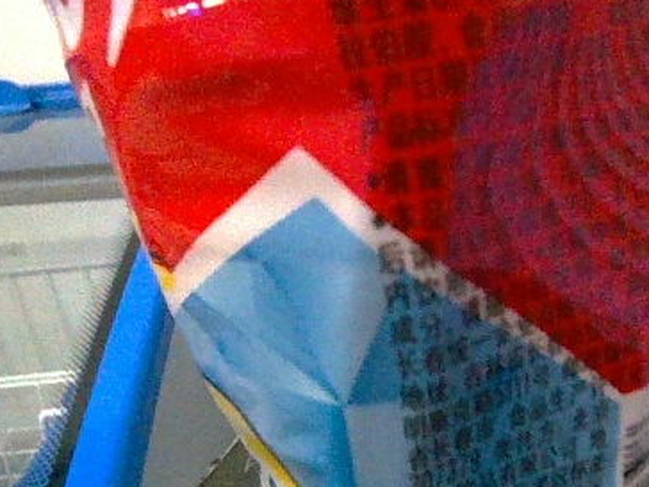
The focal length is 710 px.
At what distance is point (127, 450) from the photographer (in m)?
0.332

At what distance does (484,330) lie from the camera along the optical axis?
0.197ft

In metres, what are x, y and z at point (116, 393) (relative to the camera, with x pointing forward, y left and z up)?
(0.357, 0.099, -0.072)

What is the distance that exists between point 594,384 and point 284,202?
3.2 centimetres

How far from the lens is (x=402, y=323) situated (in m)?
0.059

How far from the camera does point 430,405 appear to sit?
6.0 centimetres

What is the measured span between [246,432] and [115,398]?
0.307m

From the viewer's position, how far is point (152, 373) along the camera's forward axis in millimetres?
376

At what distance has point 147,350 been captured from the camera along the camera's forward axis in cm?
38.1

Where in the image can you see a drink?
[421,145]

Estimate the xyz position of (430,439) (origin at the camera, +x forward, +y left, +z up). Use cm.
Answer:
(6.1, -0.9, -1.7)

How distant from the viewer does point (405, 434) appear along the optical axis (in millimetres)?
61

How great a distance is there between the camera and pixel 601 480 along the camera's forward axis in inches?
2.48

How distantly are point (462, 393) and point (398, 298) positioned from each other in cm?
1.0
